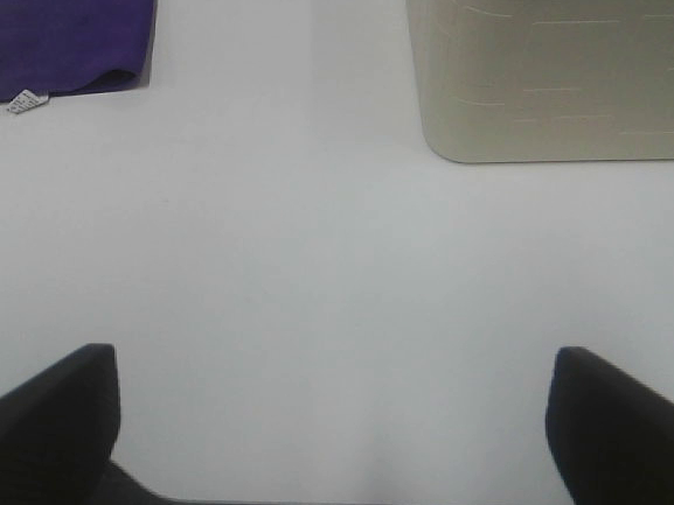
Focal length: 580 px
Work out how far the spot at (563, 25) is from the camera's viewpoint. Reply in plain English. About 307 mm from the camera.
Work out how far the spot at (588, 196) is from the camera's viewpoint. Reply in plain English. About 399 mm from the camera.
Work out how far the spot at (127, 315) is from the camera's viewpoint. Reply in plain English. About 364 mm from the camera.
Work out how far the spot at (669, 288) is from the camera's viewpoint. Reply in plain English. About 362 mm from the camera.
